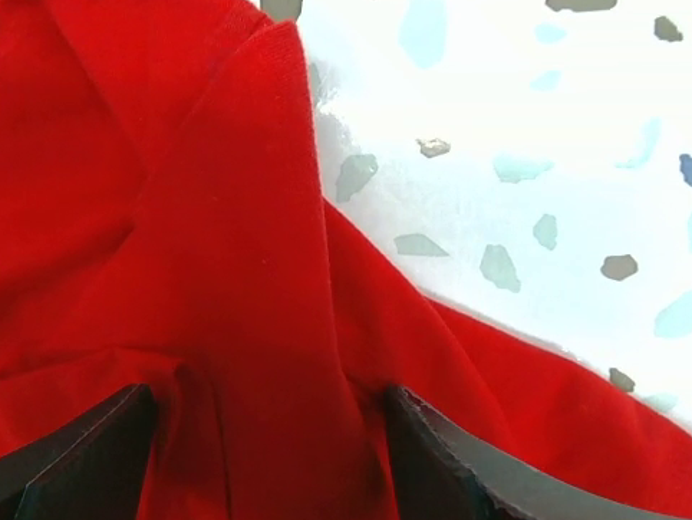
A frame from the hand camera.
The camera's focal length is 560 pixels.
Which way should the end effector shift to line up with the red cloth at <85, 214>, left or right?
For the red cloth at <85, 214>, it's left.

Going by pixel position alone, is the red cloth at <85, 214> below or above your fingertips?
In the image, the red cloth at <85, 214> is above the fingertips.

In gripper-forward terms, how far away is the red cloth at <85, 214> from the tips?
That'd be 3.7 centimetres.

